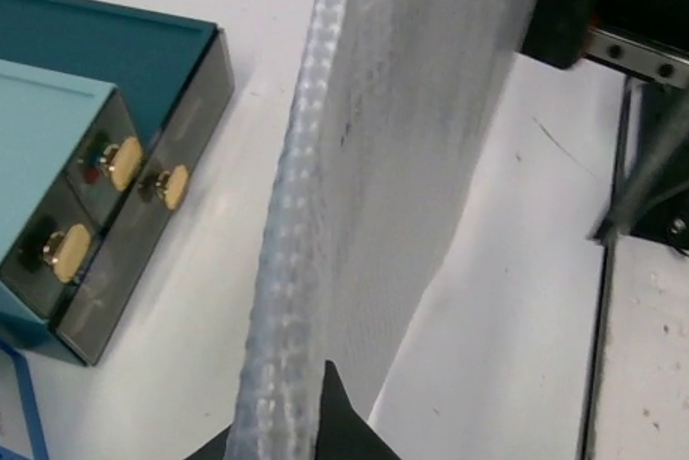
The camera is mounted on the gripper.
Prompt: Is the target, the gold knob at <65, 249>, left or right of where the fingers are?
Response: Left

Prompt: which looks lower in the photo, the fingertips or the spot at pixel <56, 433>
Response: The spot at pixel <56, 433>

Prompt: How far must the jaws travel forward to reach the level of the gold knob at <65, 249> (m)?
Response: 0.184 meters

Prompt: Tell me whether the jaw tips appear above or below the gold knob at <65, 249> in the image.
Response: Below

